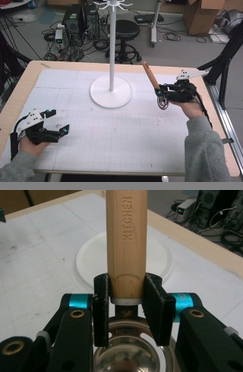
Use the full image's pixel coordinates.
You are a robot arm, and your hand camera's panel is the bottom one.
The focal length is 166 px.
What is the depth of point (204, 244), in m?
0.40
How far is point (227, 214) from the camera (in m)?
1.40
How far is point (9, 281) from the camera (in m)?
0.35
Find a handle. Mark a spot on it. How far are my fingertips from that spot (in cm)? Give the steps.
Where the fingertips would meet: pixel (122, 290), depth ≈ 11.2 cm
Handle: pixel (127, 239), depth ≈ 9.7 cm
Forward = object depth − fingertip depth = 9.7 − 11.2 = -1.5 cm
Right of the fingertips ≈ 0.2 cm
Down from the fingertips ≈ -3.1 cm
Straight-line distance = √(forward² + right² + down²) = √((-1.5)² + 0.2² + (-3.1)²) = 3.4 cm
